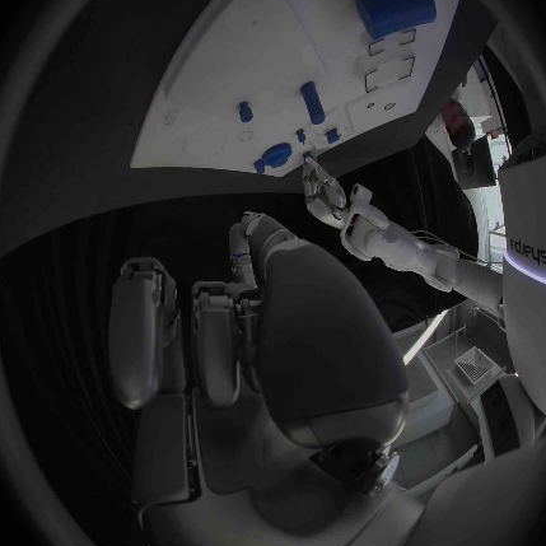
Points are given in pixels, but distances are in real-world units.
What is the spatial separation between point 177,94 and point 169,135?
6.7 cm

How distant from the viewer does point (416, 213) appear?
105.9 cm

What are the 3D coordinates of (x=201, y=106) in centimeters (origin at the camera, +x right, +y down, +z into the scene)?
(-6.8, -12.3, 12.1)

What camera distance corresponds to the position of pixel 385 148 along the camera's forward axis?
0.478 metres

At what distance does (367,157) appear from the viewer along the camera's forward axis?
549 mm

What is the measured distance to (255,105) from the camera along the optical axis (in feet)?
0.484

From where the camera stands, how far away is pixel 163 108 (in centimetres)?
11.2

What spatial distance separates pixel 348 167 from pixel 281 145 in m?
0.502

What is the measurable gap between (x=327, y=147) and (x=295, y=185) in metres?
0.292

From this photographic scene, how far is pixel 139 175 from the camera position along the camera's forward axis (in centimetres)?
18.6

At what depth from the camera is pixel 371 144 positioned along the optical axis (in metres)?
0.414

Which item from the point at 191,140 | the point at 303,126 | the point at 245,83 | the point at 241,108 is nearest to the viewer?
the point at 245,83

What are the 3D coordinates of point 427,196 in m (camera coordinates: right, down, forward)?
(1.290, -0.504, 1.016)

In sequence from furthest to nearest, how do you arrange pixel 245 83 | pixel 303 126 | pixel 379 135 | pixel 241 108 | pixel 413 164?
1. pixel 413 164
2. pixel 379 135
3. pixel 303 126
4. pixel 241 108
5. pixel 245 83

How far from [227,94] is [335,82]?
0.139 meters

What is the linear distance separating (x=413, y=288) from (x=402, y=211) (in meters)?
0.488

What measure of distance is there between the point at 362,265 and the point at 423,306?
2.136ft

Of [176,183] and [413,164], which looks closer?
[176,183]

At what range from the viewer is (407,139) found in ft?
1.366

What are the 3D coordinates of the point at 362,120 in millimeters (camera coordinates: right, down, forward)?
(171, -236, 250)

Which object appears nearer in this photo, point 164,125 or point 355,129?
point 164,125

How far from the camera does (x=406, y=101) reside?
188mm

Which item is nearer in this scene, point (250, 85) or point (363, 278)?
point (250, 85)
